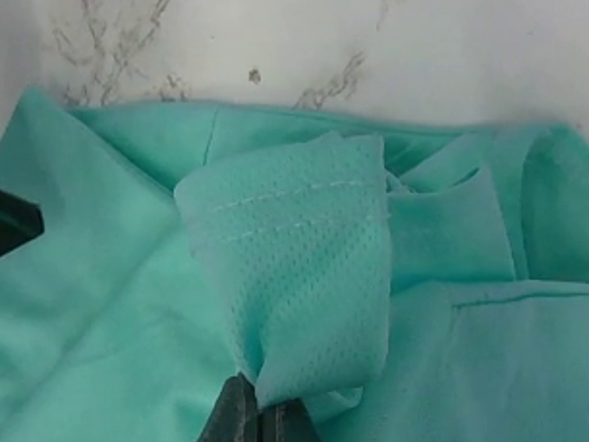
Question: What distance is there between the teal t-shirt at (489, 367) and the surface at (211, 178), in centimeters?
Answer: 13.5 centimeters

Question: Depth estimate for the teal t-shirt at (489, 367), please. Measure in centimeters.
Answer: 24.2 centimeters

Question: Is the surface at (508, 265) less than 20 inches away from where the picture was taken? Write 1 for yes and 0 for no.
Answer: 1

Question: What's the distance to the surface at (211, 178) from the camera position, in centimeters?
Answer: 14.7 centimeters

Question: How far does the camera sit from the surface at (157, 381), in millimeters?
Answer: 306 millimeters

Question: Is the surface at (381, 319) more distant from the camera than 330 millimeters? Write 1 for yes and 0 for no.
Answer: 0

